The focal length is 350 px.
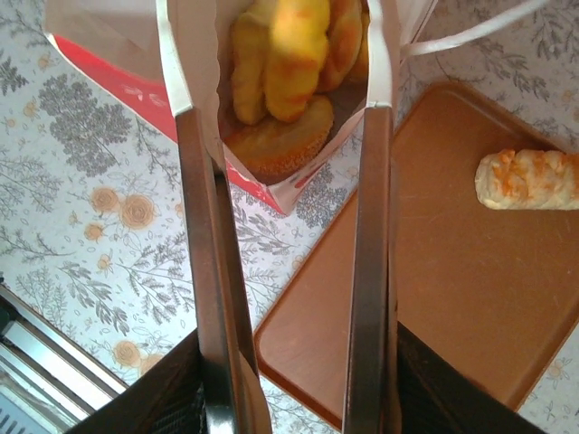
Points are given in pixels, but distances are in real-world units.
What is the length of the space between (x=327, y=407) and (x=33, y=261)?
1.212ft

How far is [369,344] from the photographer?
0.073 metres

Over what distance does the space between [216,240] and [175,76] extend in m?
0.047

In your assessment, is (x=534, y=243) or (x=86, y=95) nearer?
(x=534, y=243)

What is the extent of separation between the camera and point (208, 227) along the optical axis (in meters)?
0.081

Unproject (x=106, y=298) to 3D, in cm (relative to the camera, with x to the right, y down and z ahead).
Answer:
(-20.8, 8.9, 39.5)

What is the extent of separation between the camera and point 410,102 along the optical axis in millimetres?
393

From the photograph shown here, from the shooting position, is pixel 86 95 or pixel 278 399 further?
pixel 86 95

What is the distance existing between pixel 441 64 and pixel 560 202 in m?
0.192

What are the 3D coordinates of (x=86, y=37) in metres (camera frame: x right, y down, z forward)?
(-0.084, -0.075, 0.143)

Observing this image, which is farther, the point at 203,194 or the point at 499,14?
the point at 499,14

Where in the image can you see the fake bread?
(284, 63)

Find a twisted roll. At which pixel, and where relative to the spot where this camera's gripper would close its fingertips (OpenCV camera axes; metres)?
[527, 178], offset (0.228, -0.073, 0.243)

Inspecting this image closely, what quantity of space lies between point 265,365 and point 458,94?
0.366 meters

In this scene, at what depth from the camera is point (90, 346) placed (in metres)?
0.394

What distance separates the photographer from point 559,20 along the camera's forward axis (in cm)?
39.3

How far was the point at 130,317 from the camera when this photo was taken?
1.289ft

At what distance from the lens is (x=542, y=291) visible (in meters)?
0.374

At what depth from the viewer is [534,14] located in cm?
39.4
